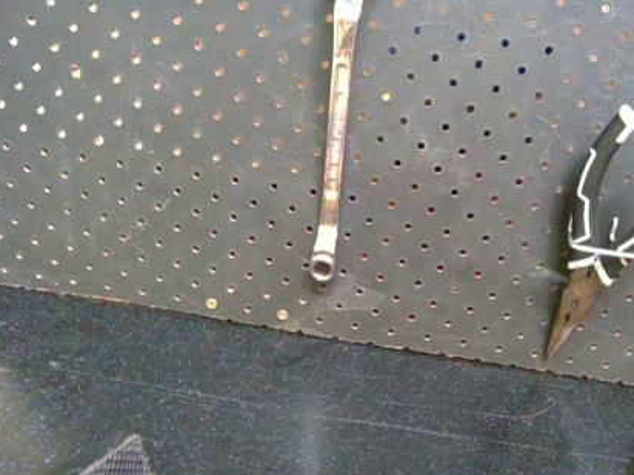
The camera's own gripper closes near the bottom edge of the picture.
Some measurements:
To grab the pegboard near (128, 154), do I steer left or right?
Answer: left
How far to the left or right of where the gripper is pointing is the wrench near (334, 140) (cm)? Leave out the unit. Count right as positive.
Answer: -4.2
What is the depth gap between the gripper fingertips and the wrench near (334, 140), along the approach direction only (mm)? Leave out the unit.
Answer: 242
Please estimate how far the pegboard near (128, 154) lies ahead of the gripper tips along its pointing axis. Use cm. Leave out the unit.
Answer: 24.8
